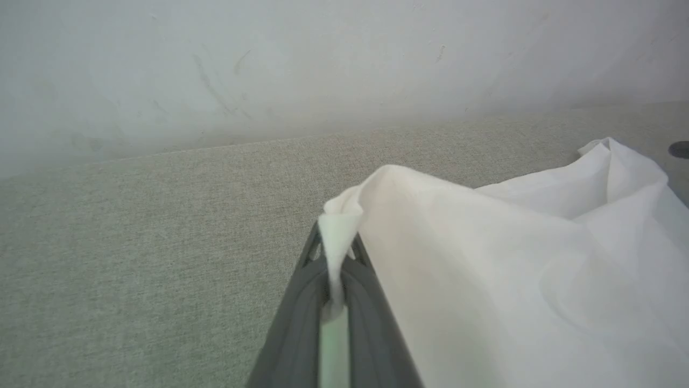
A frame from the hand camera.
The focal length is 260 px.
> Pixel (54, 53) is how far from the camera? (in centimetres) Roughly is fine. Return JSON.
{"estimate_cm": 22}
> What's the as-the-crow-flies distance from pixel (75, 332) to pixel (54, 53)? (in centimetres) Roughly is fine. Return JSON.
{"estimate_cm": 25}
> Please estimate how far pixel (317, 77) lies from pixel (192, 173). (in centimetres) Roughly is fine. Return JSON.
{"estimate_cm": 18}
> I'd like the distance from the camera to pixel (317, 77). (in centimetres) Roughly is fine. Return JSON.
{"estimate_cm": 30}
